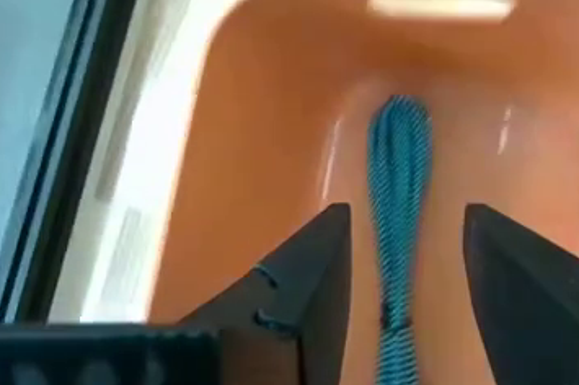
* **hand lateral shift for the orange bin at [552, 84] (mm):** right by 62
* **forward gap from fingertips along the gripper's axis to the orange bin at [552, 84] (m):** 0.097
